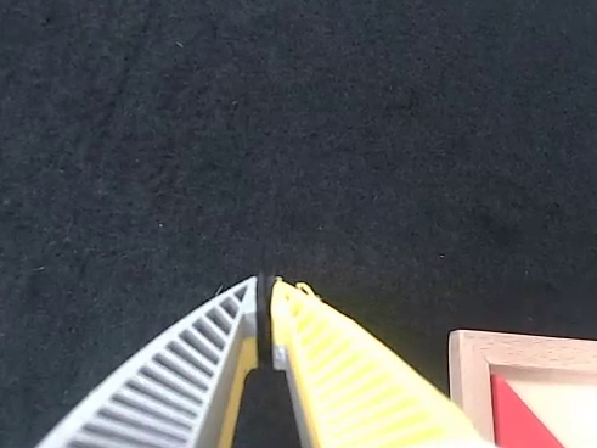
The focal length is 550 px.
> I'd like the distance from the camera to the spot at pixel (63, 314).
168 mm
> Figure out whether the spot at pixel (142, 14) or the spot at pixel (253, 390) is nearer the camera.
the spot at pixel (253, 390)
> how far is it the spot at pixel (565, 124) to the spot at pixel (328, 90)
99 mm
